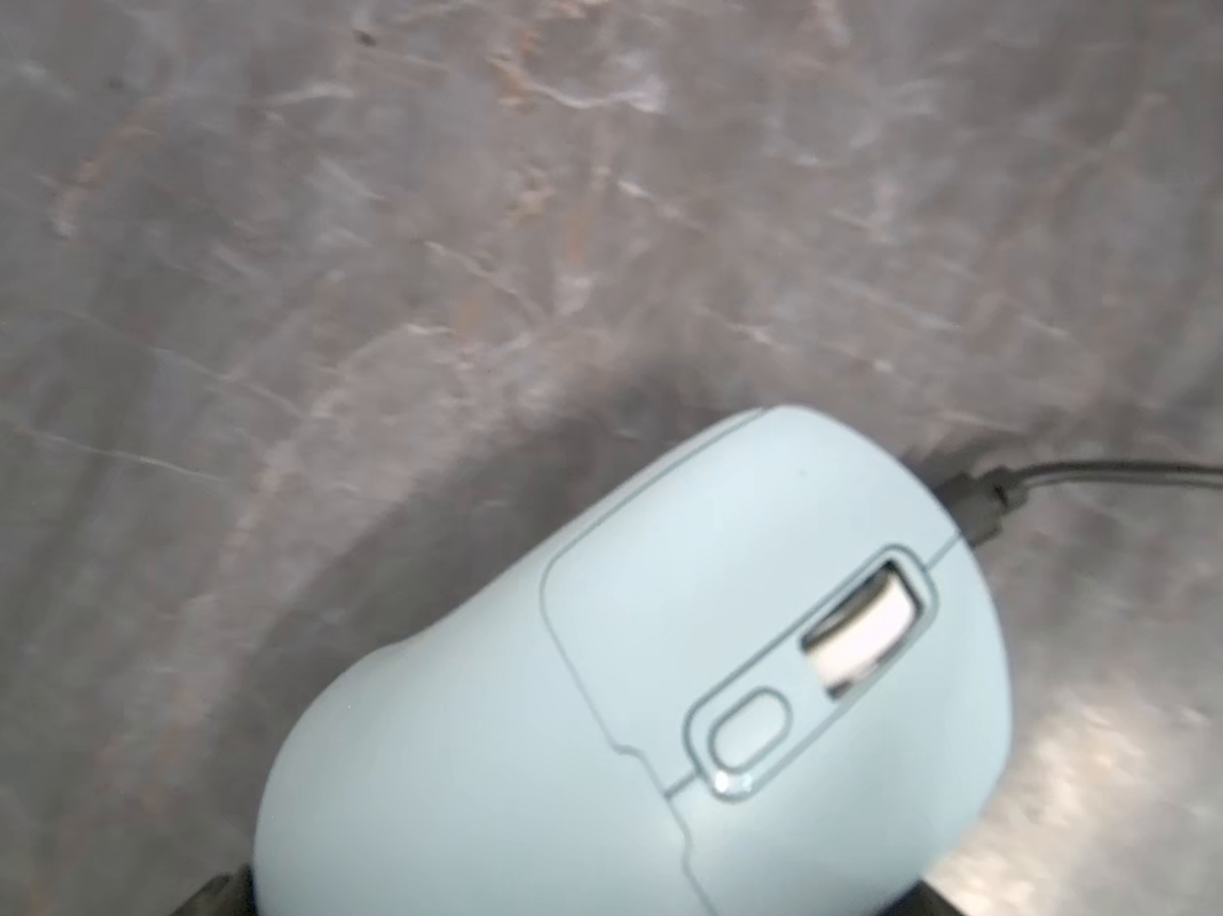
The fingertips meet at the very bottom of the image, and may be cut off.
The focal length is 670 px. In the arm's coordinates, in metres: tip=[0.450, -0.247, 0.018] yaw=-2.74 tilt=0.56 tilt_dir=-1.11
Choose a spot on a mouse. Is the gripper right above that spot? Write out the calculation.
Mouse: pixel (601, 804)
Going straight down, the gripper lands at: (560, 902)
Offset right in the image ≈ 0.005 m
Offset up in the image ≈ 0.020 m
Image right, in the arm's axes = (cos(yaw), sin(yaw)) = (cos(-2.74), sin(-2.74)) = (-0.920, -0.391)
Image up, in the arm's axes = (-sin(yaw), cos(yaw)) = (0.391, -0.920)
Move = offset right · image right + offset up · image up = 0.005 · (-0.920, -0.391) + 0.020 · (0.391, -0.920) = (0.003, -0.020) m
Target = tip + move = (0.450, -0.247) + (0.003, -0.020) = (0.453, -0.267) m
Distance to move = √(0.003² + (-0.020)²) = 0.02022 m
Lined up (within 0.02 m)? 0.02022 ≥ 0.02, so no
